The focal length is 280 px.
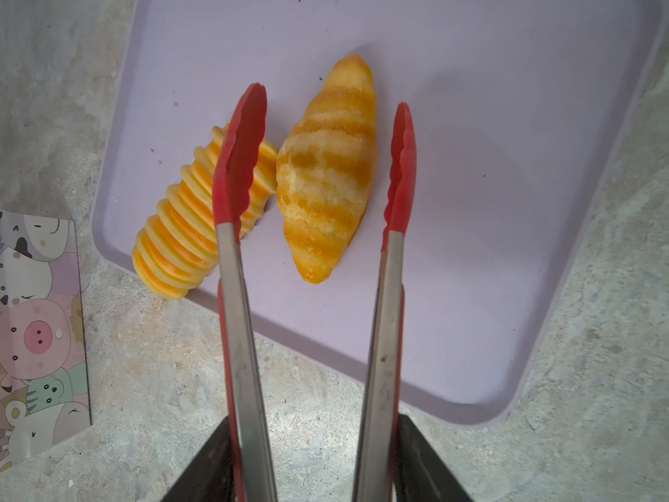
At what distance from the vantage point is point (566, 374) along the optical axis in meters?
0.181

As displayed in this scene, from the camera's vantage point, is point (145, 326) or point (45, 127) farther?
point (45, 127)

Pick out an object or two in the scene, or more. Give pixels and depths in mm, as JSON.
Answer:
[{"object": "flat lilac tray", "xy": [492, 218], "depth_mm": 193}, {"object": "striped loaf", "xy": [327, 174], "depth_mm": 171}, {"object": "ribbed loaf", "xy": [192, 222], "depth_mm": 197}]

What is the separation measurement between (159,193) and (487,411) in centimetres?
30.9

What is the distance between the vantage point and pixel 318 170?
0.563ft

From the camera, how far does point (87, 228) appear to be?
0.925ft

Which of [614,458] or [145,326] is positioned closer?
[614,458]

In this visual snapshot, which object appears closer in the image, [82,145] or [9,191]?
[82,145]

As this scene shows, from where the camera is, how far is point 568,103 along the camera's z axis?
18.8 cm

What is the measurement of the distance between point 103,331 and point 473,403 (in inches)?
13.52

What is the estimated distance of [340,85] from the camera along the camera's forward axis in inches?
7.31

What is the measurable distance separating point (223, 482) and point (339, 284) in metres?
0.152

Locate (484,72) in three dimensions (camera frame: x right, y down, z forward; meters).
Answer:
(0.096, -0.107, 0.199)

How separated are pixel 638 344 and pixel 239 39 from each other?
34.2 cm

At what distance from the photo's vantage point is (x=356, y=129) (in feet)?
0.581

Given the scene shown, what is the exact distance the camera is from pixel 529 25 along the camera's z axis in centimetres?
19.5

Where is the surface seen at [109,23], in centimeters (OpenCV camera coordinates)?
(-22.8, -21.5, 28.5)

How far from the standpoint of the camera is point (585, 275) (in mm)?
182
